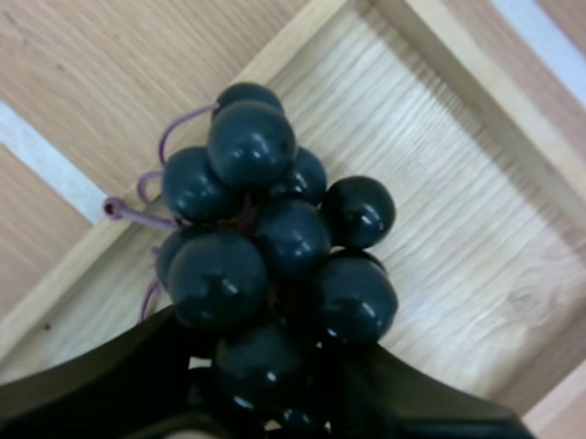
how about the point at 325,109, is it farther than 8 centimeters from the camera
Return a boolean. -> True
Which is the more faraway one, the point at 62,138 or the point at 276,156? -> The point at 62,138.
Does the point at 538,273 fall at a range of less than 9.2 centimeters from the camera? Return a boolean. -> False
How far off is the point at 557,375 from whoever took this picture (cm)? -> Approximately 12.6 centimeters.
distance the point at 182,137 and the point at 276,156
Report lengths in cm. -> Approximately 4.6 centimeters.
How far is the point at 182,137 from me, looking through this camera (cm)? -> Approximately 10.9 centimeters.
From this vantage point, how far off is the point at 497,354 (cm)? -> Approximately 13.7 centimeters.
Distance from the point at 62,138 to the point at 497,354 (cm)? -> Approximately 18.4 centimeters.
